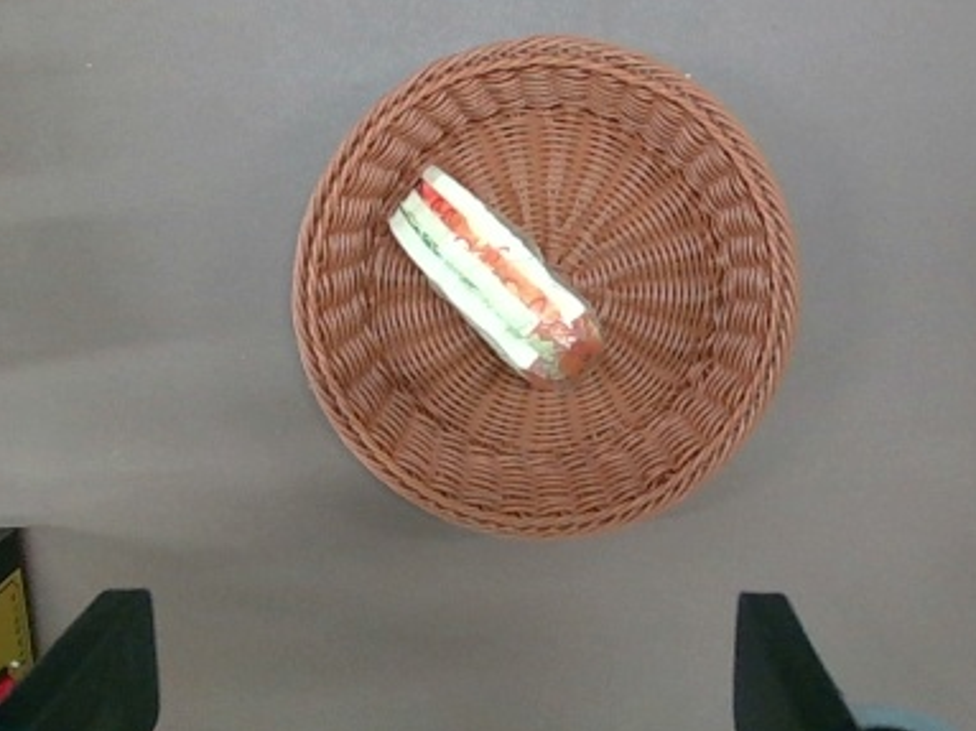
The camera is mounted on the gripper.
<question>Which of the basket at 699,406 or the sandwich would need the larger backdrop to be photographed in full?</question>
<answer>the basket</answer>
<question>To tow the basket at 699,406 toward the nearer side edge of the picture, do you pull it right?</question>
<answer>yes</answer>
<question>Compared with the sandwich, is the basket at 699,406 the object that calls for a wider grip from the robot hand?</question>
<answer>yes</answer>
